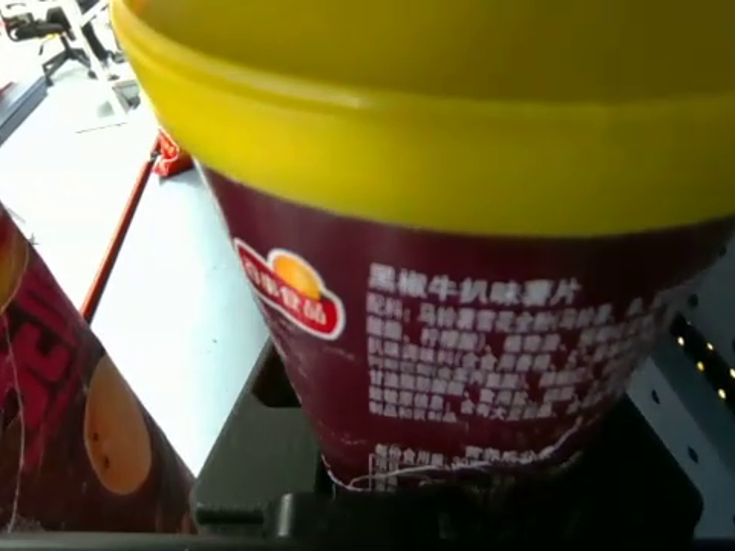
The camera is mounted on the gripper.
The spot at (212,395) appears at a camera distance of 26.2 cm.
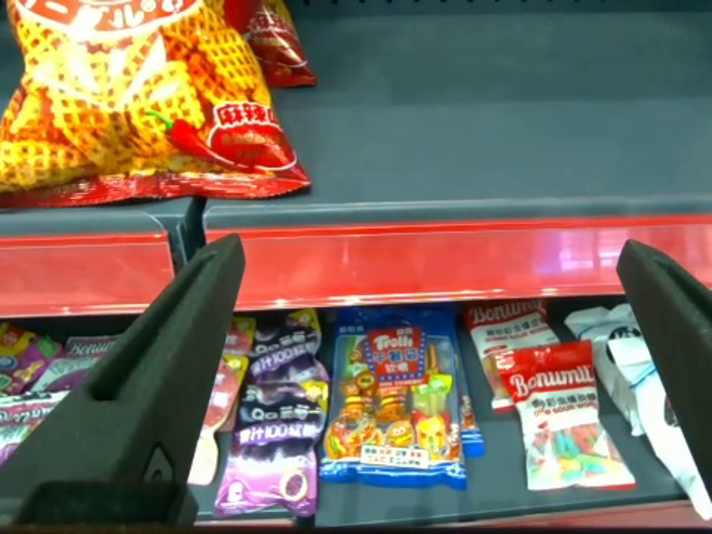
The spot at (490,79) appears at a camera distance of 31.9 cm.
